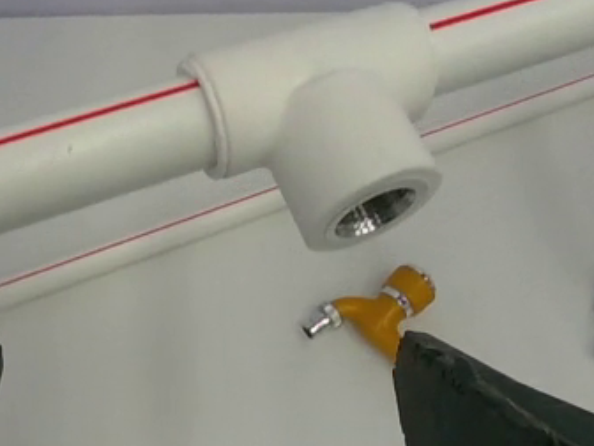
Question: Camera-to-spot at column 98, row 123 range, in centimeters?
Answer: 16.6 centimetres

Question: Along the viewing direction, how far away is the spot at column 269, row 291, in centimeters?
Answer: 58.3 centimetres

Question: The spot at column 501, row 59 and the spot at column 98, row 123: distance, in centimeters?
Answer: 11.2 centimetres

